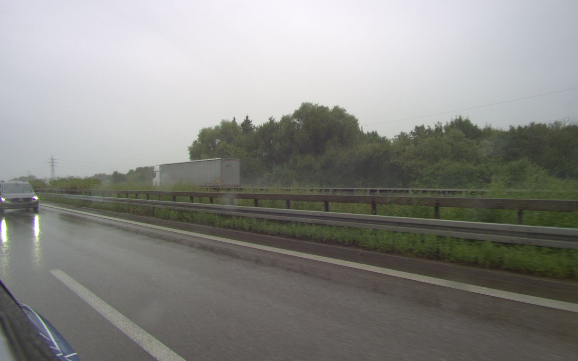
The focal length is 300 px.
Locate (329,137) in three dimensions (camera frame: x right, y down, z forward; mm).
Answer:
(7208, -6538, 48164)

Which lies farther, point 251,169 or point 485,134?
point 485,134

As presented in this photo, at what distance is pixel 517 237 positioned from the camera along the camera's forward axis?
4.88m

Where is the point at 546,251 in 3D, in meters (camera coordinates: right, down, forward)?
(4.08, 1.09, 4.68)

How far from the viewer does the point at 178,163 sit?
37.4 meters

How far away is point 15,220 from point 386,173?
30.1 metres

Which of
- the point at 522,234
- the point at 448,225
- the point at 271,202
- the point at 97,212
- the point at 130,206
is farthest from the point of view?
the point at 97,212

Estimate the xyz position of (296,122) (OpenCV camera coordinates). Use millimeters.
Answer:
(2102, -9246, 50544)

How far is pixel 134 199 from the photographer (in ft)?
53.4

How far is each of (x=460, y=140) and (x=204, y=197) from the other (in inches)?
1436

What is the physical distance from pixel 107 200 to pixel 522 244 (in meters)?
19.3

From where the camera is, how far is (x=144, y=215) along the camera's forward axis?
13.8 m

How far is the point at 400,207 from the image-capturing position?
248 inches

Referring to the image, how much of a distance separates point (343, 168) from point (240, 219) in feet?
82.7

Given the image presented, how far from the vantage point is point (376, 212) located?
6.78 meters

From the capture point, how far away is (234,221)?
967 centimetres

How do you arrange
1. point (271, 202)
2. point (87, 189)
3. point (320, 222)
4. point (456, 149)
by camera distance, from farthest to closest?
1. point (456, 149)
2. point (87, 189)
3. point (271, 202)
4. point (320, 222)

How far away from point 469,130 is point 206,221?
52080 millimetres

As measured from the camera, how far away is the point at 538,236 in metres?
4.75

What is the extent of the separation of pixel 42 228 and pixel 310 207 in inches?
376

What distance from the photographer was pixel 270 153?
50.4 m

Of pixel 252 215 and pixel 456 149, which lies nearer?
pixel 252 215

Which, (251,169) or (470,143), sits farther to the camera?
(470,143)
